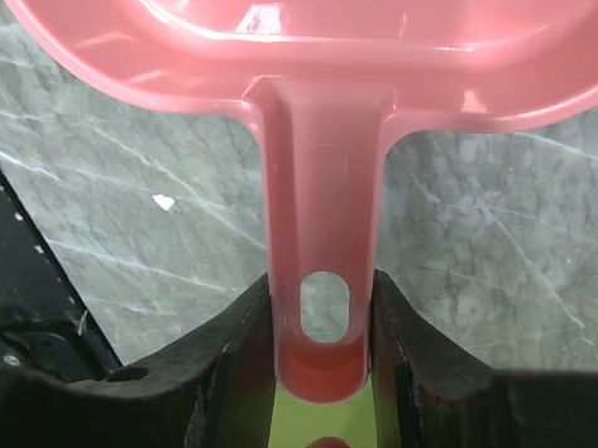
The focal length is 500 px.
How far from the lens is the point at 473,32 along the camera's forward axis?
0.112 metres

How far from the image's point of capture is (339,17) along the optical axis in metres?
0.116

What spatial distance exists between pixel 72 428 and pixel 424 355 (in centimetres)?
5.8

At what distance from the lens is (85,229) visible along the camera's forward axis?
0.250 meters

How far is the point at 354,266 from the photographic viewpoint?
122mm

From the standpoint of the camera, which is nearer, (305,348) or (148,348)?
(305,348)

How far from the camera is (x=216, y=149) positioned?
20.7 cm

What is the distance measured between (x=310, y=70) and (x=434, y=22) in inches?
1.23

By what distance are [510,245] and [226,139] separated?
0.422 ft

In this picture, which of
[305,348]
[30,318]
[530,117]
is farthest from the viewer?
[30,318]

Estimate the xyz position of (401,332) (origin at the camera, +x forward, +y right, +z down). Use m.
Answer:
(0.095, 0.020, 0.021)

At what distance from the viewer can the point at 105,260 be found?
26.2cm

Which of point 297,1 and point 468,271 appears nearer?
point 297,1

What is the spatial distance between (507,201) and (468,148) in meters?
0.031

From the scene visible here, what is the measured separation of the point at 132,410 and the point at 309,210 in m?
0.072

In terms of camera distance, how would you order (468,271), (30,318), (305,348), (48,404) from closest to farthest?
1. (48,404)
2. (305,348)
3. (468,271)
4. (30,318)

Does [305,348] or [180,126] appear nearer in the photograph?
[305,348]

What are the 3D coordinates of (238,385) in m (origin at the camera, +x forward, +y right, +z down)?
(0.083, -0.010, 0.026)

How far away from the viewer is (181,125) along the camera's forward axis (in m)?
0.203

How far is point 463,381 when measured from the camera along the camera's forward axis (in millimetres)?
69

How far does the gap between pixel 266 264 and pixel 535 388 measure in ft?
0.705

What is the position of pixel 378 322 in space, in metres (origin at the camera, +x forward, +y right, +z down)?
(0.101, 0.016, 0.020)

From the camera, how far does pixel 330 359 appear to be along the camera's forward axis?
13.4cm
